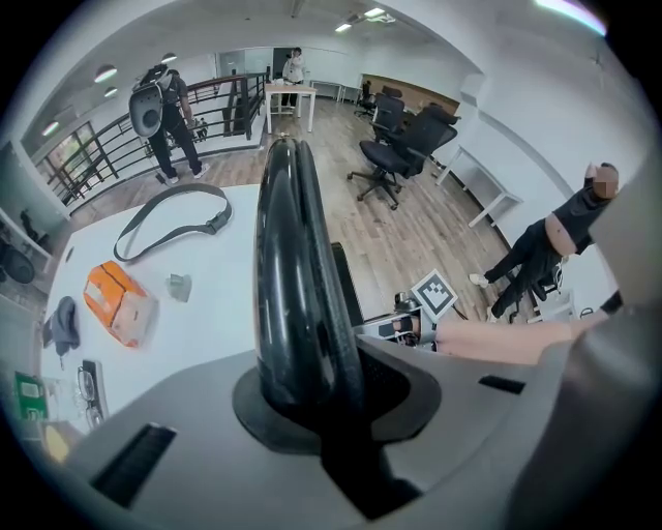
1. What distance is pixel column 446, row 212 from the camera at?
roughly 5.9 feet
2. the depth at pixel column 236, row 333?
roughly 0.6 feet
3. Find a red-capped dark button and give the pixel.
not in this picture
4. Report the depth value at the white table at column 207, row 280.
roughly 0.7 feet
